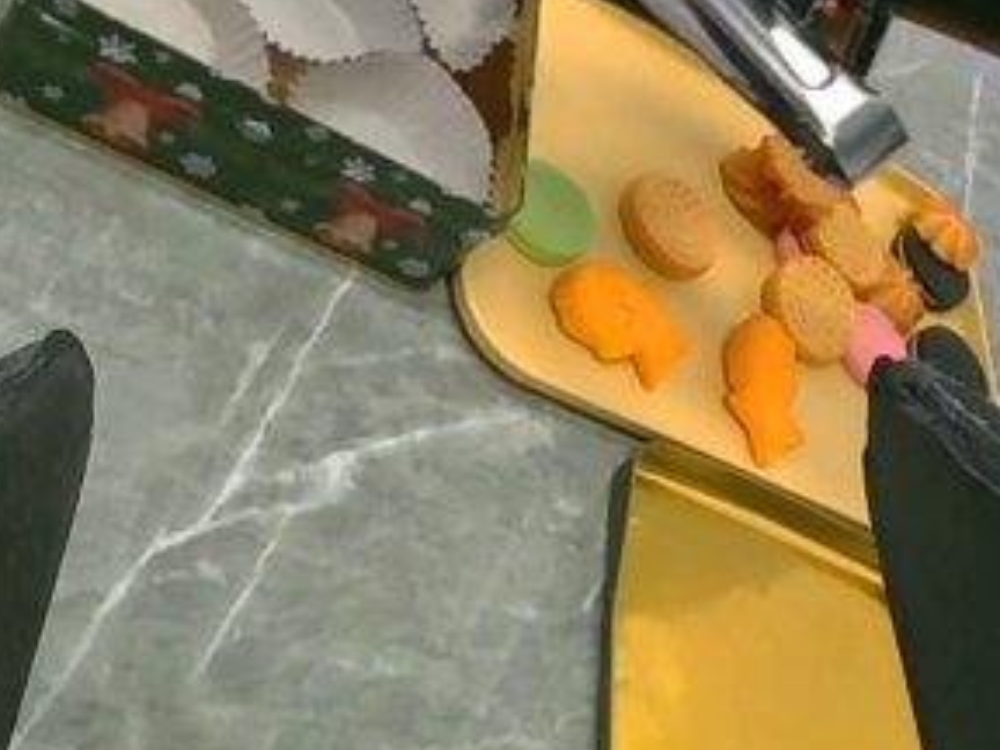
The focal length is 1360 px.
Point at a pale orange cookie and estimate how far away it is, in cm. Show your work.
Position in the image: (814, 300)
Edge pixels: (783, 266), (844, 350)
Size in pixels = √((844 - 783)² + (350 - 266)²) = 104 px
Physical size ≈ 4.6 cm
Depth = focal length × physical size / size in pixels = 1360 × 4.6 / 104 = 60.2 cm
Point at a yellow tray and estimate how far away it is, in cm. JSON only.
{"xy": [626, 105], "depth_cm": 60.4}
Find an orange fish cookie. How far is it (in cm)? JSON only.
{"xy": [612, 314], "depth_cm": 51.0}
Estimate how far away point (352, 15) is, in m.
0.50
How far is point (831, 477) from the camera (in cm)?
56.5
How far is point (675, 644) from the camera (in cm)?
46.8
